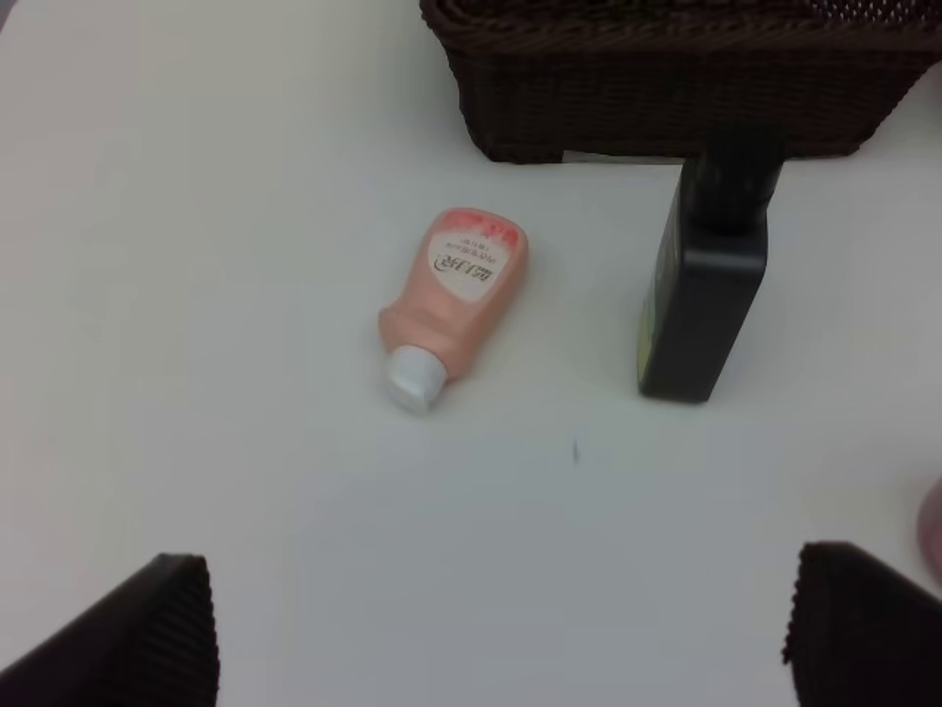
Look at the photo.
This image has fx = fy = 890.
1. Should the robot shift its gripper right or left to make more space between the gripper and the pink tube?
Right
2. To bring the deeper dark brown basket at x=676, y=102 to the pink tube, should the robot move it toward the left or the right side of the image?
Left
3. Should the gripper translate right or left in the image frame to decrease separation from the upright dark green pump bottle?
Right
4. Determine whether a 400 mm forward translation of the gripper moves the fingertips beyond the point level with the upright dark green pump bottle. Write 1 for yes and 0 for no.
1
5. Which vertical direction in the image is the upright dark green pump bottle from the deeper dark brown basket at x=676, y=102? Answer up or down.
Down
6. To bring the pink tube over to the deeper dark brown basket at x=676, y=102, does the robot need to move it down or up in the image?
Up
